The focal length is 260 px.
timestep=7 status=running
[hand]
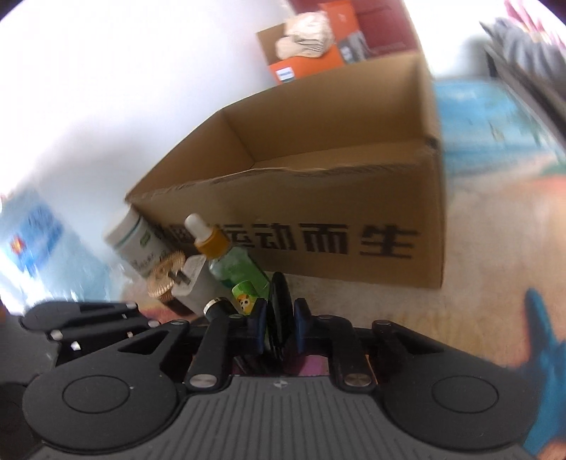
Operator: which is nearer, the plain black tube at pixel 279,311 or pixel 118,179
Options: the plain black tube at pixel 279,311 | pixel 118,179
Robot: the plain black tube at pixel 279,311
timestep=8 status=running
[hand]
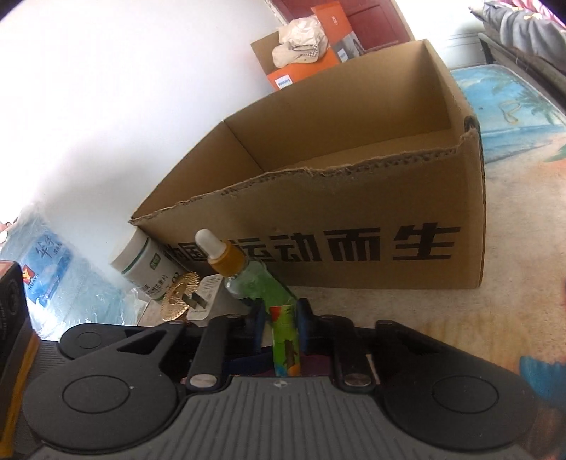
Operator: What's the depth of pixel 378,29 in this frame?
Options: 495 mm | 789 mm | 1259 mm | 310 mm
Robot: 1259 mm
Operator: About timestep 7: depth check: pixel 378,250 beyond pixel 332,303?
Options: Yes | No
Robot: No
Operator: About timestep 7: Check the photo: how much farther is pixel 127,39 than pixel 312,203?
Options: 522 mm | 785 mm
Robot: 522 mm
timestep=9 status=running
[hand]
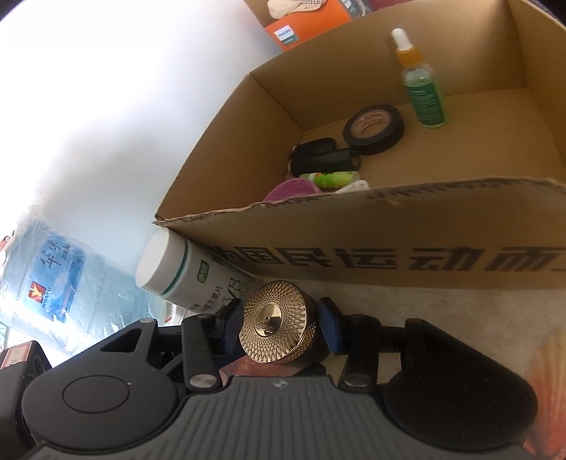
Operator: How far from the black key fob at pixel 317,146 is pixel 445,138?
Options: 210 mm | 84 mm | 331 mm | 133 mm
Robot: 133 mm
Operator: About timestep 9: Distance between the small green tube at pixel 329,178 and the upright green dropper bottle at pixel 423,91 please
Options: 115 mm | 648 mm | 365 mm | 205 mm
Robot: 115 mm
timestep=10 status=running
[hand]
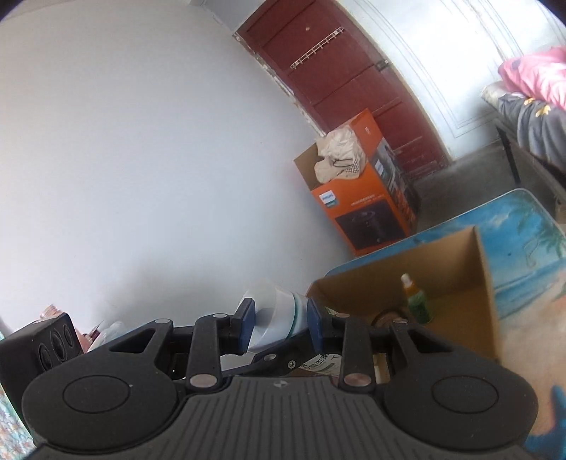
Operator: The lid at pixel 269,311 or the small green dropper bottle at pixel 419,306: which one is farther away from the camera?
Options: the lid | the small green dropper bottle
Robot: the small green dropper bottle
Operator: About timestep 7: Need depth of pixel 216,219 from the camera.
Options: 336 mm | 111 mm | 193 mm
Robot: 193 mm
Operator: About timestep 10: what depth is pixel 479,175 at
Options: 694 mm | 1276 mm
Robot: 1276 mm
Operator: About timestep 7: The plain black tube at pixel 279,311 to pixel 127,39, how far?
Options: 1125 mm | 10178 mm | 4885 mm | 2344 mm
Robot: 1125 mm
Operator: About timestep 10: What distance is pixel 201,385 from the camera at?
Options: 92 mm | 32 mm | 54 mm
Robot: 54 mm
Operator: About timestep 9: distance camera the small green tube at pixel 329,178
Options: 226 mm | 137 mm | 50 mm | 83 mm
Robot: 226 mm
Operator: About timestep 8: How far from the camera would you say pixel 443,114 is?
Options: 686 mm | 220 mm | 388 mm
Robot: 220 mm
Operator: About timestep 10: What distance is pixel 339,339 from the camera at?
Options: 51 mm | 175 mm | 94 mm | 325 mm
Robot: 94 mm
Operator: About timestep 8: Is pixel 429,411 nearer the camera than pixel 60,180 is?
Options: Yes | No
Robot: Yes
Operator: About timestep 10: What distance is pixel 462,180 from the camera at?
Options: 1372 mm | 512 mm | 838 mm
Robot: 1372 mm
